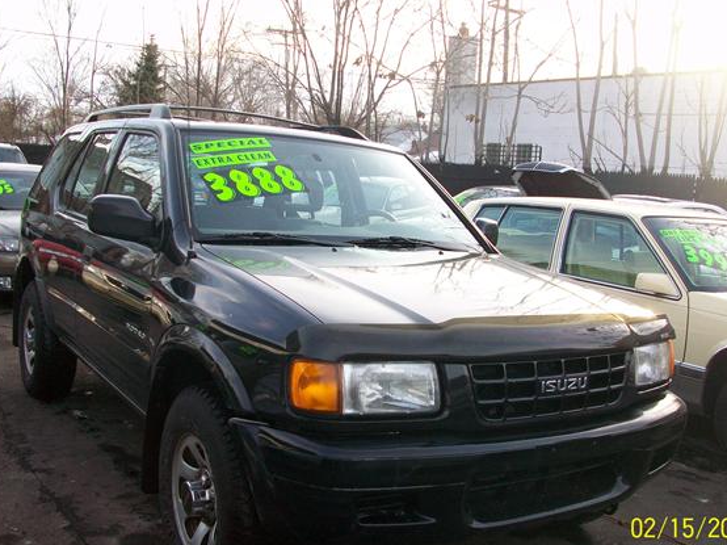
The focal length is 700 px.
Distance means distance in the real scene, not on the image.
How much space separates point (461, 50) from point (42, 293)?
17172mm

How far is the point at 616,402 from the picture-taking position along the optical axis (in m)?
2.55

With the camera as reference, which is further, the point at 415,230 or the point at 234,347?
the point at 415,230

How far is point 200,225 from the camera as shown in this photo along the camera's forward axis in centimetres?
301

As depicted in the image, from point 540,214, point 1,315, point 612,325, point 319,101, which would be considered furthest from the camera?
point 319,101

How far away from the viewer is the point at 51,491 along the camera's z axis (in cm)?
348

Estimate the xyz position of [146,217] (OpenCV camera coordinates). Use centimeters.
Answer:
(-91, -23, 299)

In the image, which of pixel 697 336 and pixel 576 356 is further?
pixel 697 336

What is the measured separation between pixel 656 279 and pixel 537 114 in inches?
1024

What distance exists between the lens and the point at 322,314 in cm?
222

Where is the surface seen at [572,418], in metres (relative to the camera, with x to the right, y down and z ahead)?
(0.72, 0.50, 2.40)

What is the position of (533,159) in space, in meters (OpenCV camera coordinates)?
(7.03, -4.66, 29.03)

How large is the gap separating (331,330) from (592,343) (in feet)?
3.17

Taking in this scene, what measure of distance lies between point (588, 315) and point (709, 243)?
302 cm

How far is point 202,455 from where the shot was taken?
256 cm

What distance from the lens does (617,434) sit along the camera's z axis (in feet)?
8.05

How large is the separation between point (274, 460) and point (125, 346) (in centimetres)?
152

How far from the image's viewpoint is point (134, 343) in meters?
3.21

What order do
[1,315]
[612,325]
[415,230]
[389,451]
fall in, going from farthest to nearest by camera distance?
[1,315] → [415,230] → [612,325] → [389,451]

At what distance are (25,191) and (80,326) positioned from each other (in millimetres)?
5671

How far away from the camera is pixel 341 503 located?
2.05 meters

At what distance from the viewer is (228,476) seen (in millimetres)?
2256
